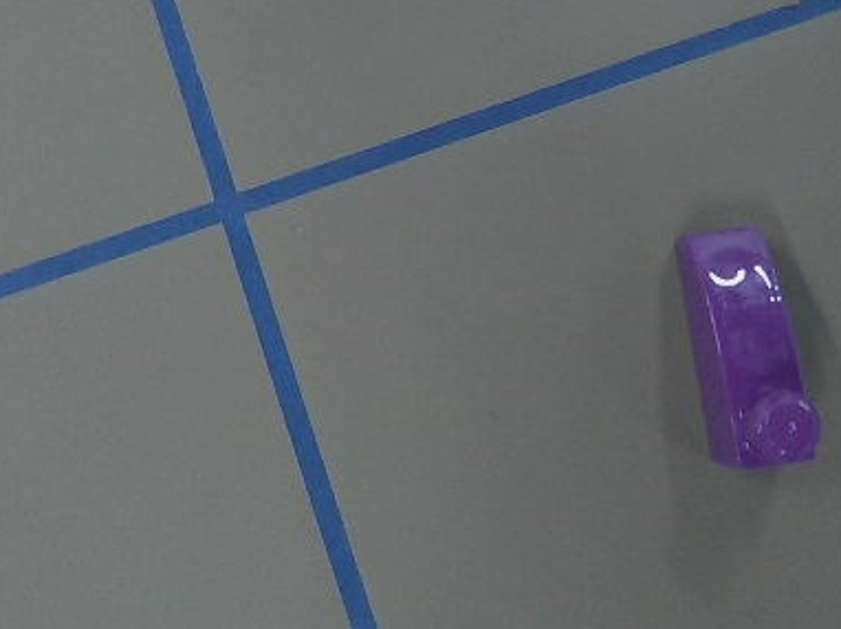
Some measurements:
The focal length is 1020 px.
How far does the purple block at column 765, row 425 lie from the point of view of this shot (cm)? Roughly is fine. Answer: Around 38 cm.
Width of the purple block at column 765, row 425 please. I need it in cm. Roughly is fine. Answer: I'd say 4 cm.
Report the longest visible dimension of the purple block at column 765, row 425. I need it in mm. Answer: It's 94 mm long.
